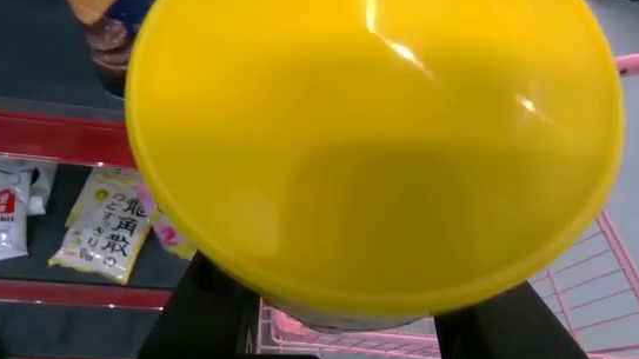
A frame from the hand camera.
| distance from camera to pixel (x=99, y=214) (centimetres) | 65.8 |
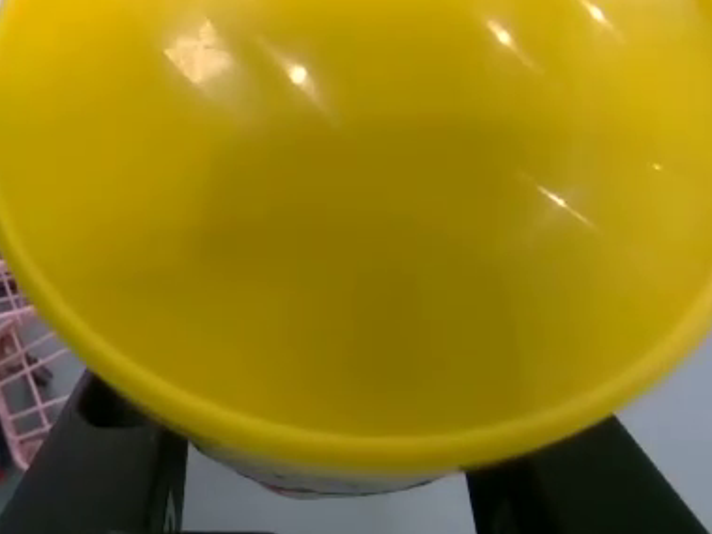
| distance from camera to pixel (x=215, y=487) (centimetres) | 106.0 |
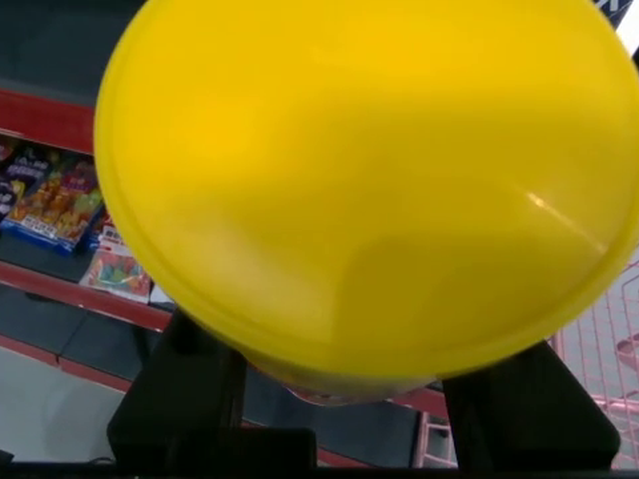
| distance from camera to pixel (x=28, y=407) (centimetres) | 106.7 |
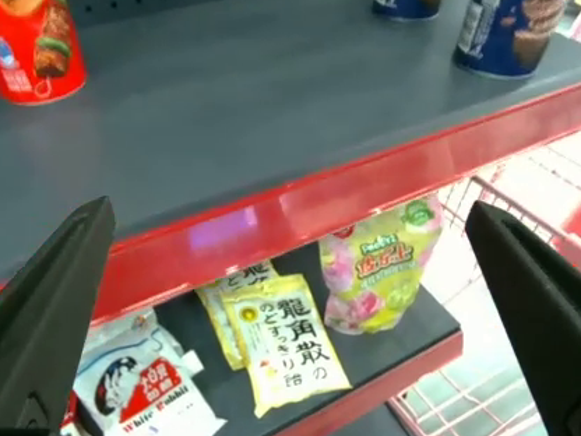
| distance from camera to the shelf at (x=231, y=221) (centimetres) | 25.7 |
